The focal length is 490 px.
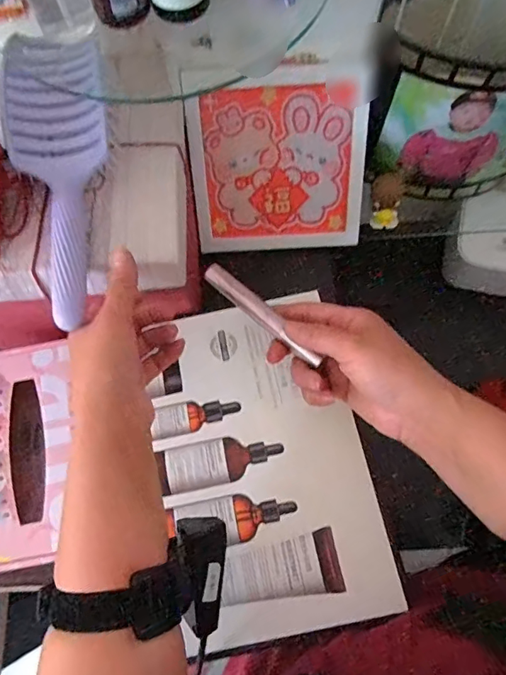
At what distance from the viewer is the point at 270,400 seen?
41.3cm

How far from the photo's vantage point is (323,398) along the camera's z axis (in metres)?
0.352

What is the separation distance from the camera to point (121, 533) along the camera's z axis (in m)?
0.272

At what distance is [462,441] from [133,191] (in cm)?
29.6

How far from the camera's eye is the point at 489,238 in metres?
0.647

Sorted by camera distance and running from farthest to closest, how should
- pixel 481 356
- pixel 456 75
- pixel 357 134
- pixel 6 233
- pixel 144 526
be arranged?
pixel 481 356 > pixel 357 134 > pixel 456 75 > pixel 6 233 > pixel 144 526

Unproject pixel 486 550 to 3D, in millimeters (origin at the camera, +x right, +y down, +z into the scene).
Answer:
(167, 152, 346)

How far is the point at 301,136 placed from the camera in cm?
50.0

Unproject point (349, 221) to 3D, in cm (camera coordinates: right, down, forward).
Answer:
(10.6, -12.7, 54.2)

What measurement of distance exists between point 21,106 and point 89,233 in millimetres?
100

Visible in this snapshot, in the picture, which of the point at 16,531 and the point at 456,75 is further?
the point at 456,75

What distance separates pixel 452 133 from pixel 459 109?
0.031 meters

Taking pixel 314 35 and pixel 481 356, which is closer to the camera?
pixel 314 35

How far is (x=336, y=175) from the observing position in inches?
20.51

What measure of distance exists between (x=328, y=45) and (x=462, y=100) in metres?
0.130

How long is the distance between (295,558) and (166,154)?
33.0 cm

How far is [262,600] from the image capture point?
0.357 m

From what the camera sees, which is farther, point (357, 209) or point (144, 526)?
point (357, 209)

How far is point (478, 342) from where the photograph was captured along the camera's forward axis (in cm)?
70.4

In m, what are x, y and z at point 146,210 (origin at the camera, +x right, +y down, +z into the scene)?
(-0.082, -0.097, 0.375)

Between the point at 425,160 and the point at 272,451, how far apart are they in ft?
1.131

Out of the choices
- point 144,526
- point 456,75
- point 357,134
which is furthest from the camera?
point 357,134

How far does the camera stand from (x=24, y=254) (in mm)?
365
